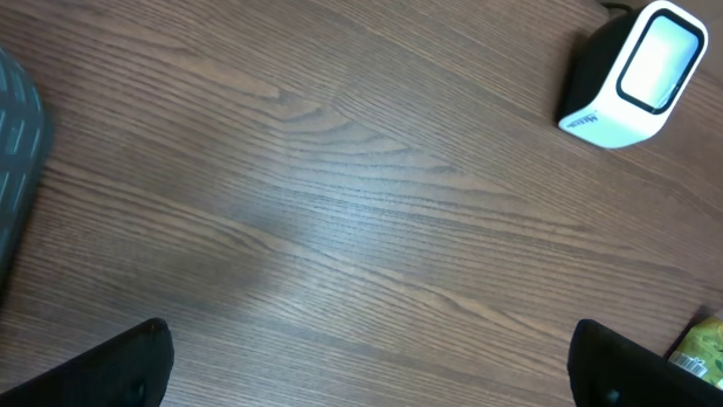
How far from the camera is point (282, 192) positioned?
337 millimetres

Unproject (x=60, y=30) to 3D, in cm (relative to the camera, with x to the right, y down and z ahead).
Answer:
(-23.1, -13.3, 29.4)

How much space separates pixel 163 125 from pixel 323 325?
0.219 meters

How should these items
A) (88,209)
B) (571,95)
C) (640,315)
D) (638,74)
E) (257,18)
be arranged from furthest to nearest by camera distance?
(640,315)
(571,95)
(638,74)
(257,18)
(88,209)

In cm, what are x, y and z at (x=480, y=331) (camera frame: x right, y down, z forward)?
(12.3, 13.3, 39.0)

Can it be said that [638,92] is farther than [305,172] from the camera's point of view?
Yes

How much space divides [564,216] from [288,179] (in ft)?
1.012

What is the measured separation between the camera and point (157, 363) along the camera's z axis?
0.295 ft

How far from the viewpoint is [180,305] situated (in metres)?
0.312

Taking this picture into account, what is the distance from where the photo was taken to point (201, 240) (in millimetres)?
318

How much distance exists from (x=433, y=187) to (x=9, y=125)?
0.321m

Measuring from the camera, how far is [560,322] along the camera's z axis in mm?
419

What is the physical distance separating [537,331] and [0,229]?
0.474 m

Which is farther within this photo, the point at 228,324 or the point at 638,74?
the point at 638,74

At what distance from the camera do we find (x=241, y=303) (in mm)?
325

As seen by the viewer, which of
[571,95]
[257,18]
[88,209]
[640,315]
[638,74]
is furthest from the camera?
[640,315]

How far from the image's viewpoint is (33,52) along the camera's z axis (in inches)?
11.36

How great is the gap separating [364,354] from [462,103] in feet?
0.879

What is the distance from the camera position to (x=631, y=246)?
452 millimetres

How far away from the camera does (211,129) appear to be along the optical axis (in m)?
0.322

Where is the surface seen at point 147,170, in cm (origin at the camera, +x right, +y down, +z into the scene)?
(-17.2, -2.7, 30.8)

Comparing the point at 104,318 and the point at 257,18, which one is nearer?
the point at 104,318

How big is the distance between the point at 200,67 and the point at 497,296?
14.13 inches
